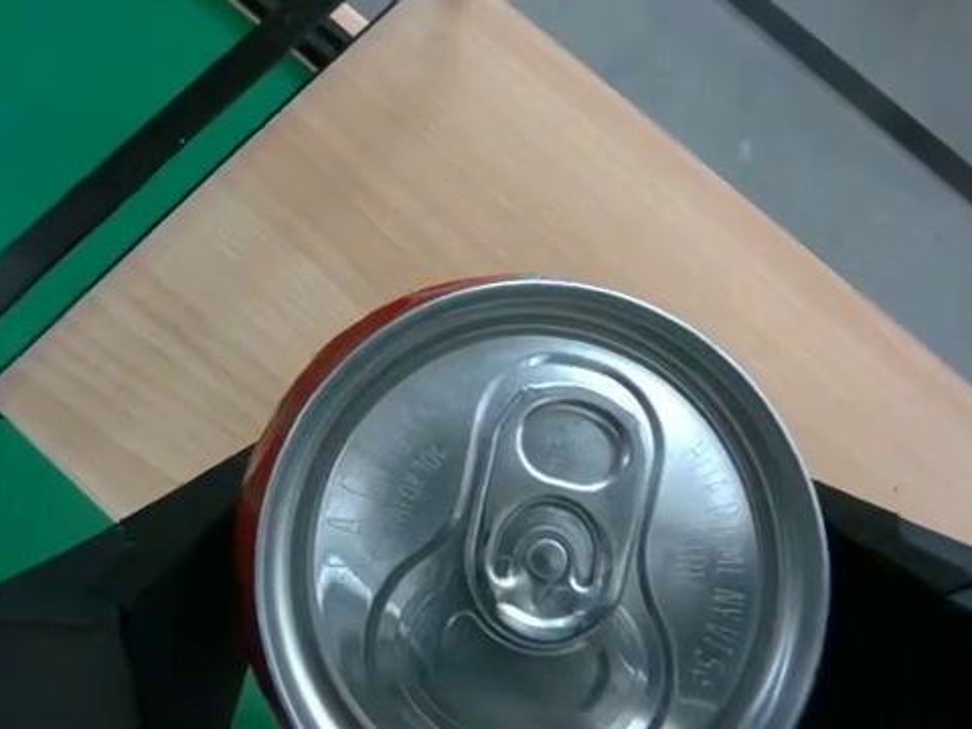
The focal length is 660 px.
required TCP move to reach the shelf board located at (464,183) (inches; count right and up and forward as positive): [-0.1, 1.4, 4.4]
